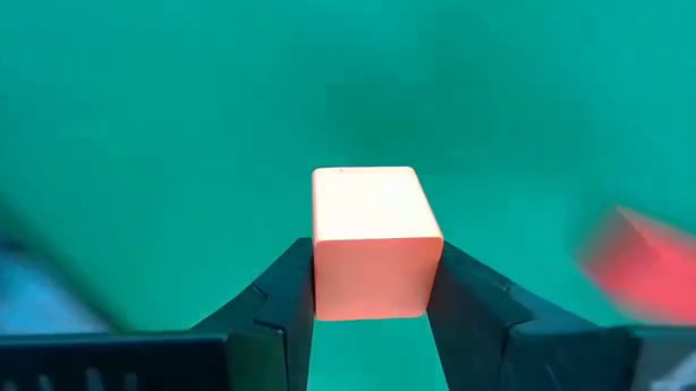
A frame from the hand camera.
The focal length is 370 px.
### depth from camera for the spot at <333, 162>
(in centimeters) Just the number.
14.5

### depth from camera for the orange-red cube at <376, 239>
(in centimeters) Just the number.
8.4

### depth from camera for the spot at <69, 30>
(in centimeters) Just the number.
15.2

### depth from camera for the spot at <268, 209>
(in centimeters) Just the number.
16.1

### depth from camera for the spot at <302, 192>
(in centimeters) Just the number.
15.3

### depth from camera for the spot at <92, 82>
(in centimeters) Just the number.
15.9

